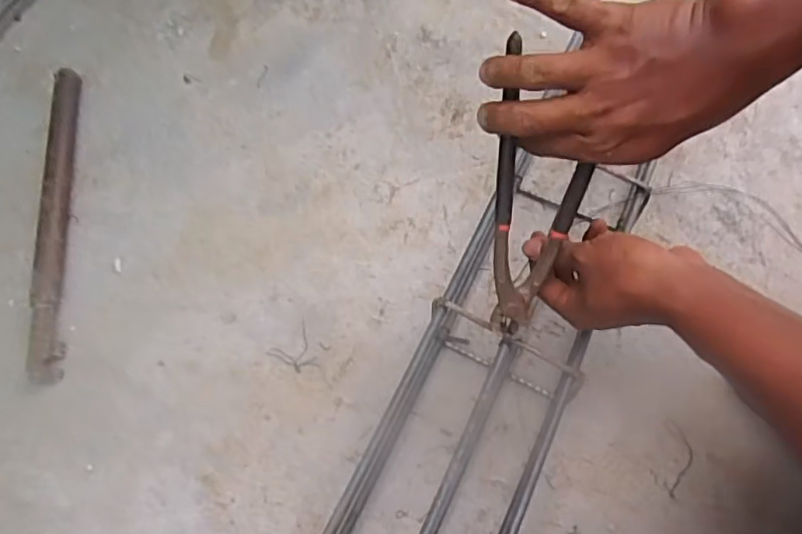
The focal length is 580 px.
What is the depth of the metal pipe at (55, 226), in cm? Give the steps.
Edge pixels: (63, 68), (44, 384)
Actual span ≈ 34.7 cm
Span in the image = √((63 - 44)² + (384 - 68)²) = 317 px
Distance from the camera = focal length · actual span / span in the image = 580 · 34.7 / 317 = 63.5 cm
